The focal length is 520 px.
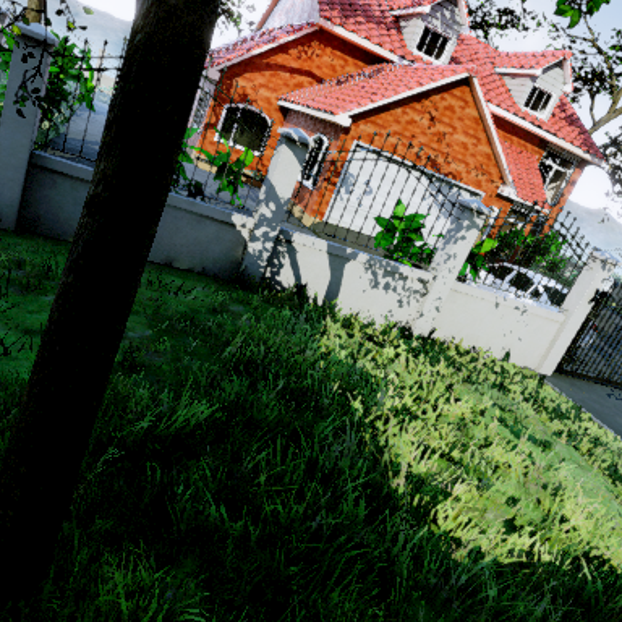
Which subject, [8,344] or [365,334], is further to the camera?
[365,334]

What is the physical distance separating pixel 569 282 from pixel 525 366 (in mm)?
24810

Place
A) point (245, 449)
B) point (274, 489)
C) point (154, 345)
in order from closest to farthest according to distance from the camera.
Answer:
point (274, 489) < point (245, 449) < point (154, 345)

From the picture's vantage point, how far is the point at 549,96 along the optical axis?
2377 centimetres

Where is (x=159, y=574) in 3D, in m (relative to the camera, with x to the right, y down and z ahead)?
(-0.76, 1.31, 2.55)

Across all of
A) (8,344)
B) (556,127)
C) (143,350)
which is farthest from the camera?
(556,127)

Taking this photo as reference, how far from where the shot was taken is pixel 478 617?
10.5 ft

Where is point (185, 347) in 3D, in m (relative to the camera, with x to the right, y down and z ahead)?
(-1.22, 0.35, 5.00)

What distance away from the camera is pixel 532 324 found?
33.2 feet

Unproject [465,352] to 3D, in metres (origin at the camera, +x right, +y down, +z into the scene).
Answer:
(2.77, 0.74, 9.37)

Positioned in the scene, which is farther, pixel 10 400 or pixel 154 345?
pixel 154 345

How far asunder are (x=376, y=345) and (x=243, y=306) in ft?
6.53

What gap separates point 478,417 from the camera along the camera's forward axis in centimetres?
642

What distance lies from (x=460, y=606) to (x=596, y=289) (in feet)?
28.1

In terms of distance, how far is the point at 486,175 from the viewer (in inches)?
678

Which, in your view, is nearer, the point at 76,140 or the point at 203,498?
the point at 203,498

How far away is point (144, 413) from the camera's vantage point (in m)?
3.94

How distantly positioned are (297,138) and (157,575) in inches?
229

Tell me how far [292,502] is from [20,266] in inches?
155

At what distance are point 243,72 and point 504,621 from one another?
19479mm

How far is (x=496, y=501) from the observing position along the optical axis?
14.9 feet

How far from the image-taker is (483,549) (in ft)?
12.7

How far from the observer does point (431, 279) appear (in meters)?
8.90
